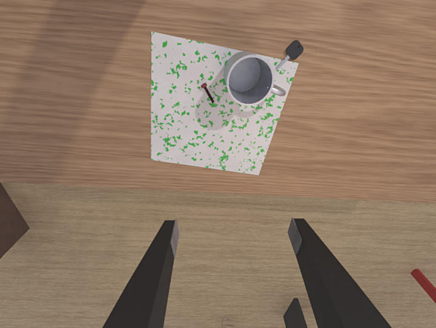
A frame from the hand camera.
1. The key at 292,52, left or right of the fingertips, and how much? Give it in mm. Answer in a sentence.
The side-to-side move that centers the gripper on the key at 292,52 is 122 mm right.
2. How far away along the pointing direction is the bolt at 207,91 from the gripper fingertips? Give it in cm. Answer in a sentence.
The forward distance from the fingertips along the tool axis to the bolt at 207,91 is 30 cm.
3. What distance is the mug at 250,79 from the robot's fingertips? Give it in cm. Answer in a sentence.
The distance from the fingertips to the mug at 250,79 is 31 cm.
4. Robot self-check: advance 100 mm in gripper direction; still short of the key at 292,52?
Yes
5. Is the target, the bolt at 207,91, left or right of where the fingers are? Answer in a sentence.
Horizontally, the bolt at 207,91 is offset from the gripper to the left.
